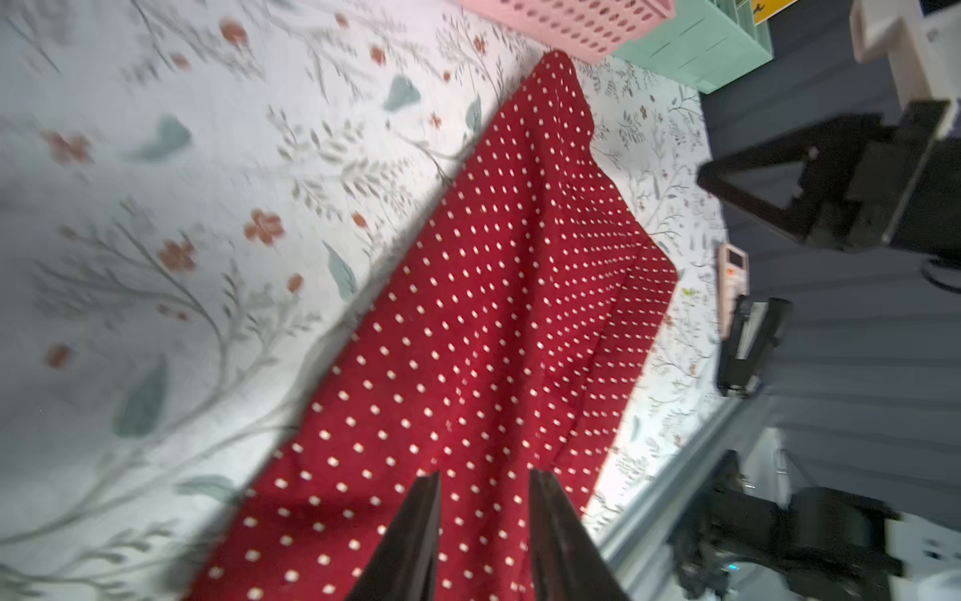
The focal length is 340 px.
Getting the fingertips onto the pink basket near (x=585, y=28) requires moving ten centimetres right, fifteen centimetres up and thirty-one centimetres forward.
